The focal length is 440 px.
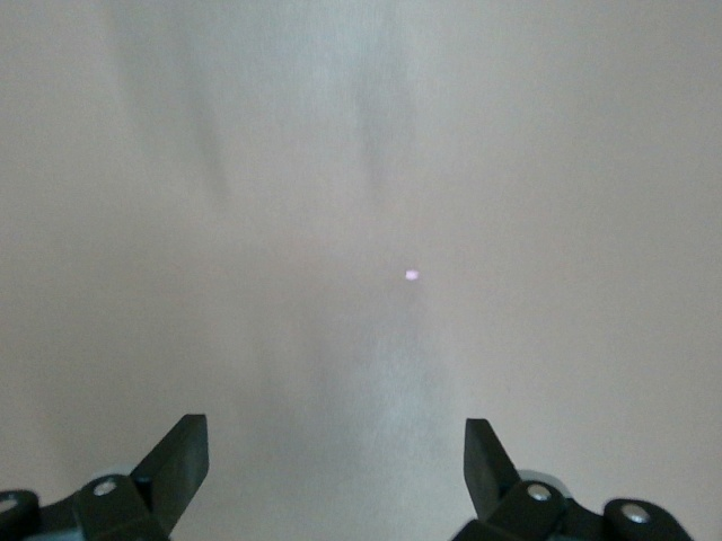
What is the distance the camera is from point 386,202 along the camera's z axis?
0.276m

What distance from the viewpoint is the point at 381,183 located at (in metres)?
0.273

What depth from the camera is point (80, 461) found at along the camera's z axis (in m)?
0.305

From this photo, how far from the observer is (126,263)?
0.276m

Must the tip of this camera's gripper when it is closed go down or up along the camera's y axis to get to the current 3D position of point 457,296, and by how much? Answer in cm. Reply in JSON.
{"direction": "up", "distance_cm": 4.8}

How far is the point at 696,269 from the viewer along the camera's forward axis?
29.5 cm

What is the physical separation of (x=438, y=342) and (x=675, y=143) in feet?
0.648

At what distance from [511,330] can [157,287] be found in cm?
23.7

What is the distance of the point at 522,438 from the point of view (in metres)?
0.319

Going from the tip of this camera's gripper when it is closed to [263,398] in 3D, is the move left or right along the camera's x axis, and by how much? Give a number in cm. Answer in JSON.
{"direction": "left", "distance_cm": 5.9}

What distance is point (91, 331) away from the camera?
28.5 centimetres

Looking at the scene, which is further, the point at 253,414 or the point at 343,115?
the point at 253,414

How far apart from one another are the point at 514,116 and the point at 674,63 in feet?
0.333

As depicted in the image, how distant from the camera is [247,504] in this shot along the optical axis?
319mm

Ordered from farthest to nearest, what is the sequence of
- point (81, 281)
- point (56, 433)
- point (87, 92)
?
1. point (56, 433)
2. point (81, 281)
3. point (87, 92)

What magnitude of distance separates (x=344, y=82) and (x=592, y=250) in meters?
0.193

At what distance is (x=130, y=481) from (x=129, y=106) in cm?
22.6

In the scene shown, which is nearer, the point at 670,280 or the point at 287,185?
the point at 287,185

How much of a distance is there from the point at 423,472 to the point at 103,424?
22.9cm

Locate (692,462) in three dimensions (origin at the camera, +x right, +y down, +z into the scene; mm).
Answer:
(249, 143, 330)

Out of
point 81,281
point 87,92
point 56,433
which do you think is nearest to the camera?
point 87,92

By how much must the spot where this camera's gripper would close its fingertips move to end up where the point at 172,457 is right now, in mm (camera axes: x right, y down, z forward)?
(-44, -11, -42)

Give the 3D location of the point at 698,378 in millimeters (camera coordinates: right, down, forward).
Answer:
(242, 75, 314)

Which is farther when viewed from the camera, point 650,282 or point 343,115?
point 650,282

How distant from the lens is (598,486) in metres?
0.331

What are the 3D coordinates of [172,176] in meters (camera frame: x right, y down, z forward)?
(-0.118, -0.060, 0.266)

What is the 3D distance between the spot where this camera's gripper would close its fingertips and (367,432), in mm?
155
